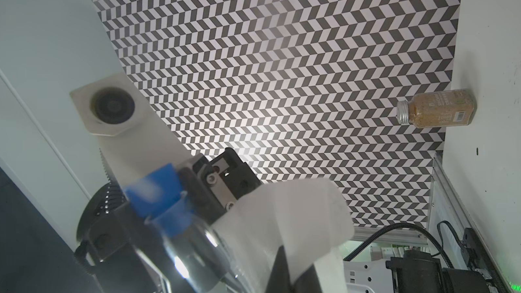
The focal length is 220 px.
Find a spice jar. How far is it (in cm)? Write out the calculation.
Location: (437, 107)
Opposite edges: (435, 92), (438, 127)
Size in pixels = sqrt((438 - 435)**2 + (127 - 92)**2) = 35 px
Actual size ~ 6.0 cm
Depth = focal length * actual size / size in pixels = 220 * 6.0 / 35 = 37.7 cm
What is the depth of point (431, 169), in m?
0.618
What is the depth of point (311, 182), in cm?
9.3
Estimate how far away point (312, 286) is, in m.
0.065
